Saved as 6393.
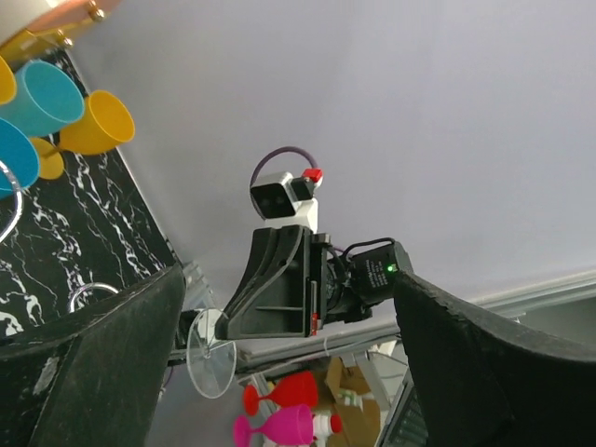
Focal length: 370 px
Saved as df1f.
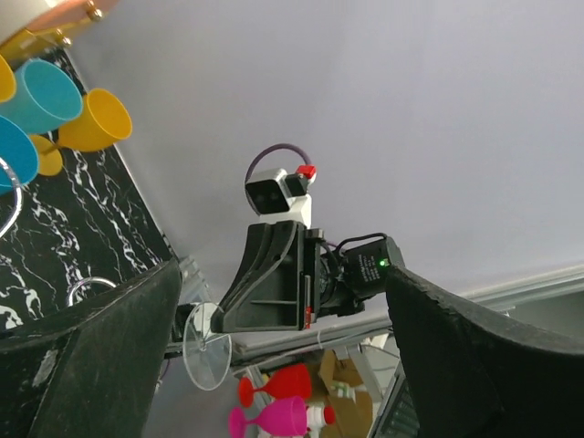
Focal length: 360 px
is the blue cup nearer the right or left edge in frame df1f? left
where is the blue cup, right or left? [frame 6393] left
